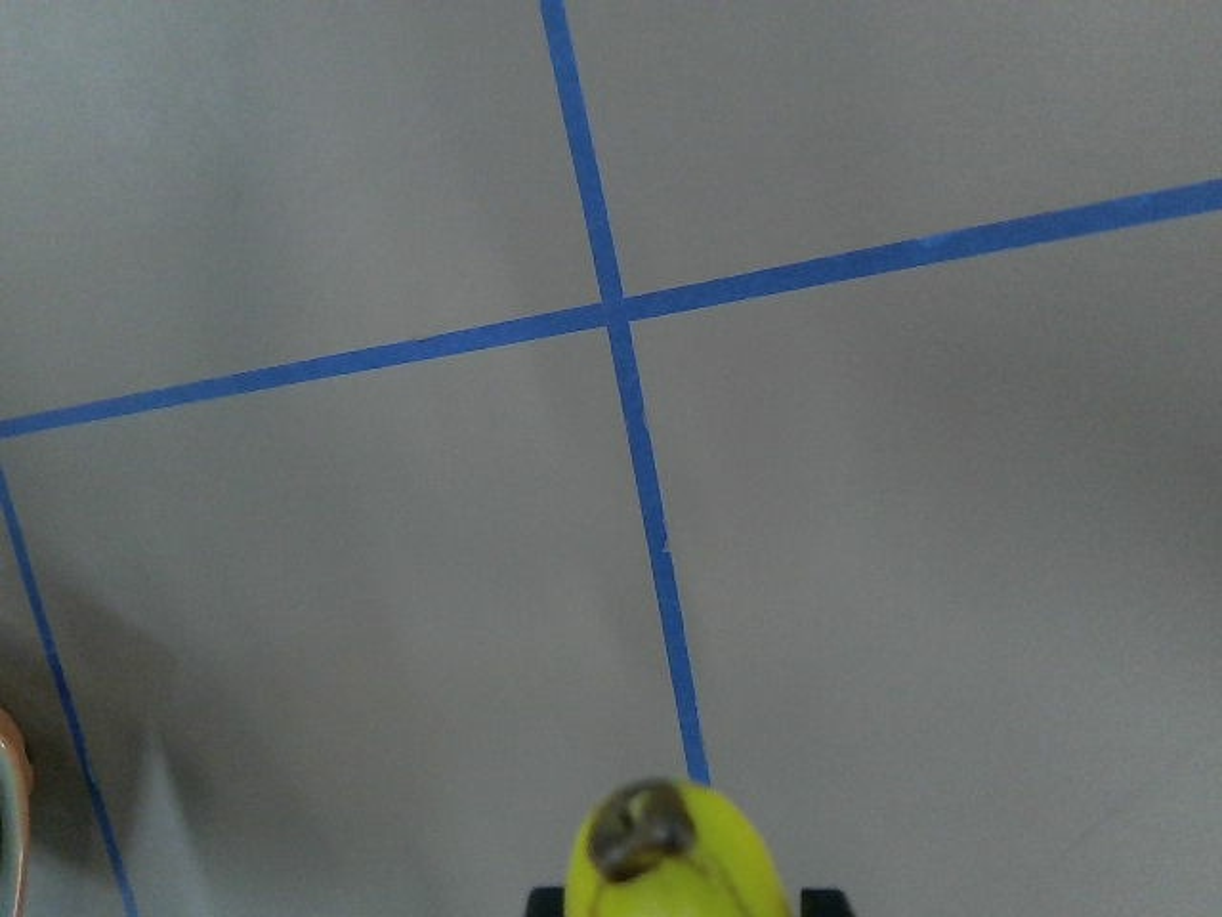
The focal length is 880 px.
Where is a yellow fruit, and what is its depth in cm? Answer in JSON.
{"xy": [663, 849], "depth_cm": 11.8}
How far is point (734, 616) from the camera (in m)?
0.38
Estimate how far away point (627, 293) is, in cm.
36.6
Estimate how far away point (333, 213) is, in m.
0.41
